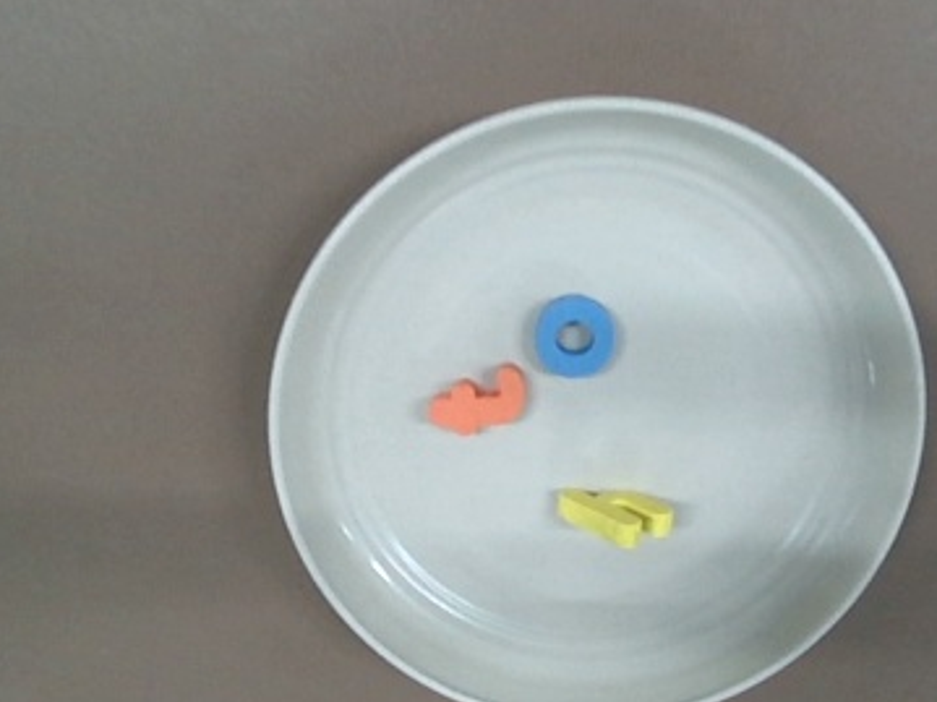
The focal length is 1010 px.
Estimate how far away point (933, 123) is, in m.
0.312
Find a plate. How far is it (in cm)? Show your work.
Location: (729, 244)
Opposite edges: (267, 413), (925, 413)
Span in the image = 925 − 267 = 658 px
Actual span ≈ 19.8 cm
Depth = focal length × actual span / span in the image = 1010 × 19.8 / 658 = 30.4 cm
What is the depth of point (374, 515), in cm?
32.4
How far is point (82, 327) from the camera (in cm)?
31.3
